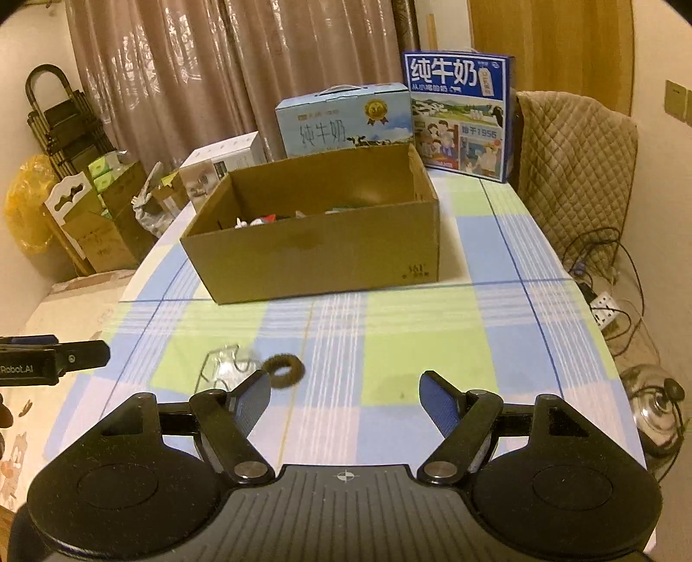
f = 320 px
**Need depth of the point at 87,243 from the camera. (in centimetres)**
103.6

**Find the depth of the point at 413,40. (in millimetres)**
1052

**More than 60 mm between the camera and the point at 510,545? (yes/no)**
No.

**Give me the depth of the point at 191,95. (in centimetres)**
127.7

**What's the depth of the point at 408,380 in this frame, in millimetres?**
335

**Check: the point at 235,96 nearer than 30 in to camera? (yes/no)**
No.

